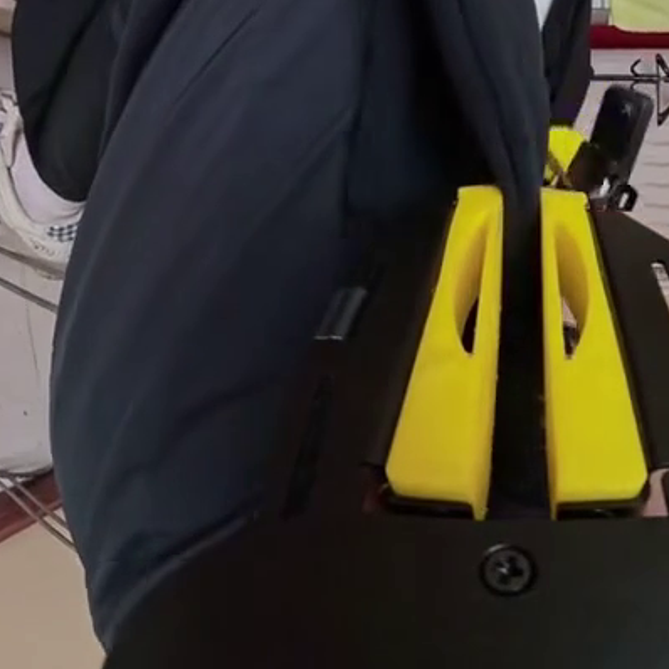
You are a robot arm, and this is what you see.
> Estimate the camera's range to pixel (x=654, y=173). A rough figure will do.
2.2m
> What is the true 3D distance from pixel (x=626, y=49) to pixel (x=654, y=173)? A rough figure will do.
0.8m
> Is the gap between the camera and pixel (x=622, y=61) smaller than 0.9m? Answer yes or no.
no
> So which is further, pixel (x=626, y=49) or pixel (x=565, y=39)?
pixel (x=626, y=49)
> What's the as-the-crow-flies distance from pixel (x=622, y=61) to pixel (x=565, y=39)? A rough figure will do.
2.0m
> What is the depth value of pixel (x=575, y=57)? A rough figure will do.
0.8m
